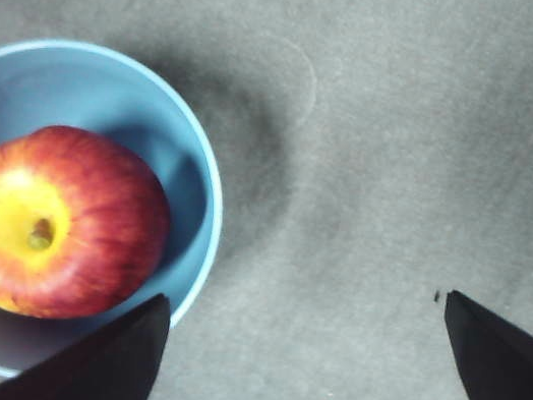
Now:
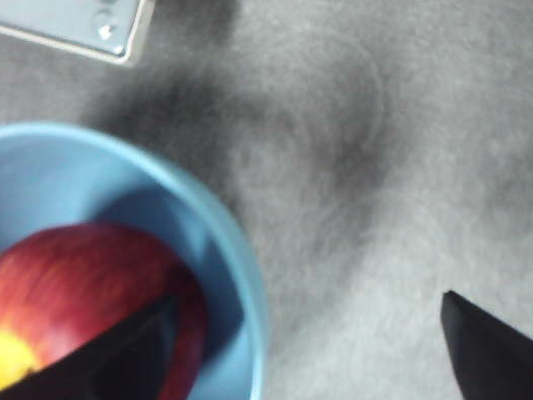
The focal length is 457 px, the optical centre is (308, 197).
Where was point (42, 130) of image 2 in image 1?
[81, 49]
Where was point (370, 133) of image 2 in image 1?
[304, 114]
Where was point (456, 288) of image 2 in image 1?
[351, 231]
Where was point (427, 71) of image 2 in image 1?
[347, 78]
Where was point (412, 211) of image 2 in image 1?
[327, 173]
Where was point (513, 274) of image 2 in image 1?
[390, 224]
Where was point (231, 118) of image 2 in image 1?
[201, 88]
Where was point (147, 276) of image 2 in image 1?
[138, 170]
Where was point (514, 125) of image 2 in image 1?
[399, 122]
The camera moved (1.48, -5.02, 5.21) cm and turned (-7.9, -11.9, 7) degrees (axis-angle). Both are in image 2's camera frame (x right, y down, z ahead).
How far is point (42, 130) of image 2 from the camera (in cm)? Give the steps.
Match in image 1: (81, 49)
Lens distortion: small
Corrected for the turn = (81, 49) rotated by (7.9, 11.9, -7) degrees = (163, 14)
Disparity in x = 163 - 42 = 121 px
Pixels from centre = 163 - 308 = -145 px
Depth = (focal length * move right - pixels from centre * move ahead) / disparity = (457 * 1.48 - (-145) * 5.21) / 121 = (676.36 - (-755.45)) / 121 = 1431.81 / 121 = 11.8 cm
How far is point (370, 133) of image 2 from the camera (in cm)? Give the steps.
Match in image 1: (304, 114)
Lens distortion: small
Corrected for the turn = (304, 114) rotated by (7.9, 11.9, -7) degrees = (387, 40)
Disparity in y = 40 - 133 = -93 px
Pixels from centre = 40 - 197 = -157 px
Depth = (focal length * move down - pixels from centre * move ahead) / disparity = (457 * (-5.02) - (-157) * 5.21) / (-93) = (-2294.14 - (-817.97)) / (-93) = -1476.17 / (-93) = 15.9 cm
